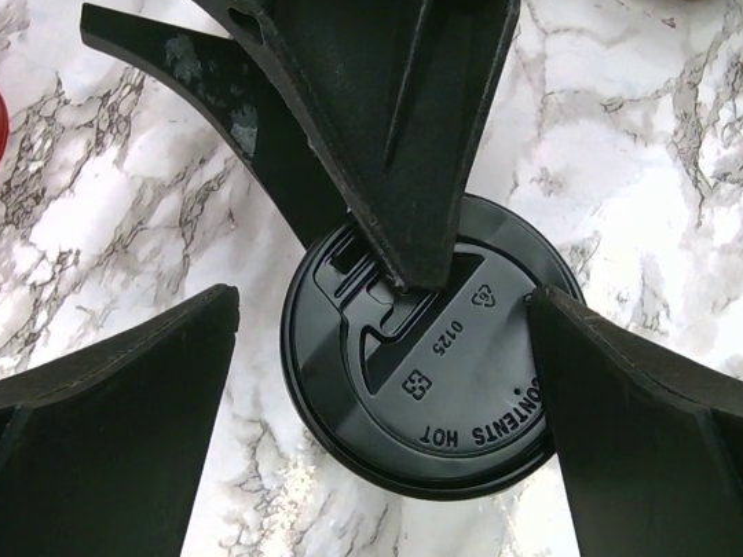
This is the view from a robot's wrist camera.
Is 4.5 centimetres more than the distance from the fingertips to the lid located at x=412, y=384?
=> yes
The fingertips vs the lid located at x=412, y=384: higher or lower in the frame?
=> higher
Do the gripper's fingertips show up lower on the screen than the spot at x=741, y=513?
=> no
